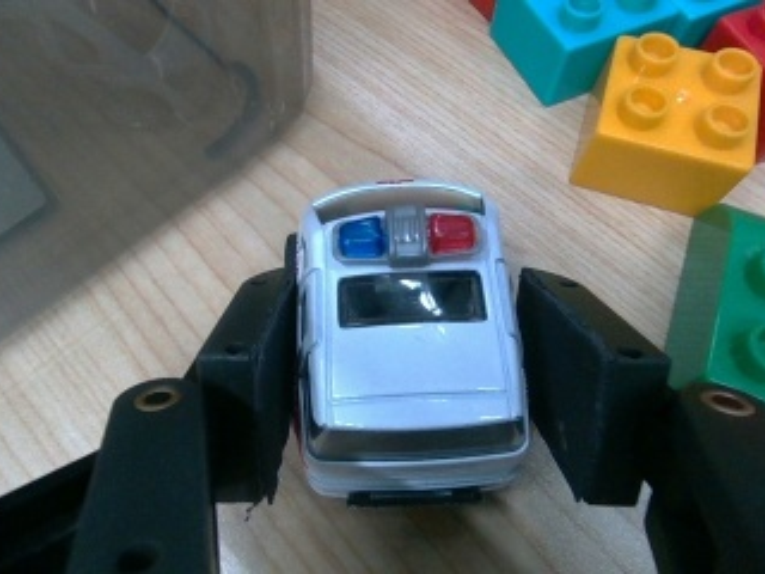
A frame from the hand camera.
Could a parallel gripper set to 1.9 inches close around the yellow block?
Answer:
Yes.
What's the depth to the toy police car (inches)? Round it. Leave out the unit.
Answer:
3
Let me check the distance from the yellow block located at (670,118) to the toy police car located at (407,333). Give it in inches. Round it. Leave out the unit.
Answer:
3
